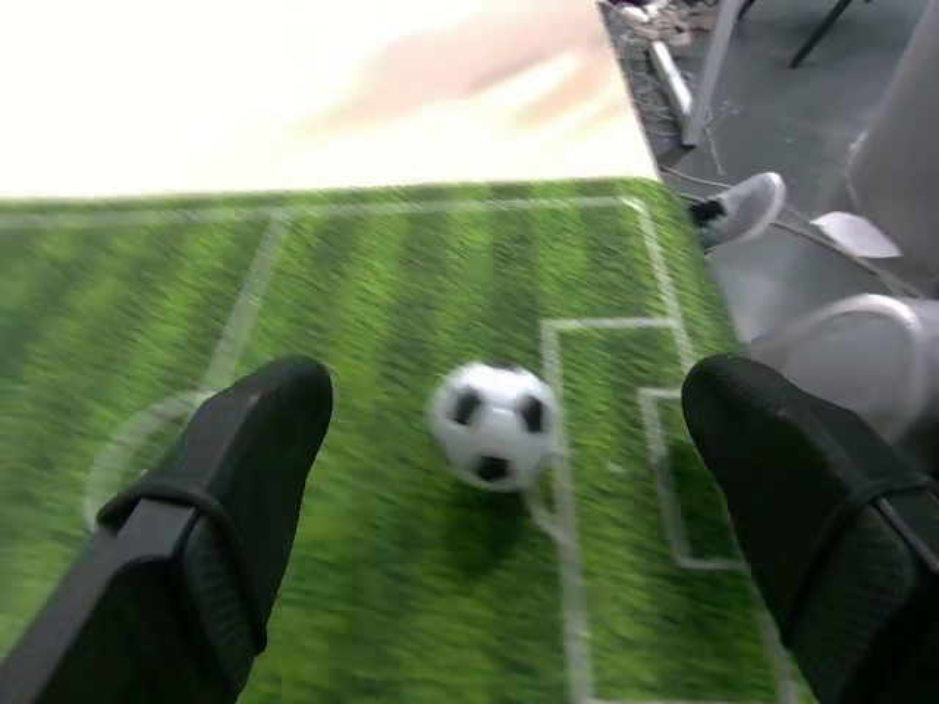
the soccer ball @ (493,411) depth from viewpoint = 10 cm
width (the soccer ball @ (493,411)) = 2 cm
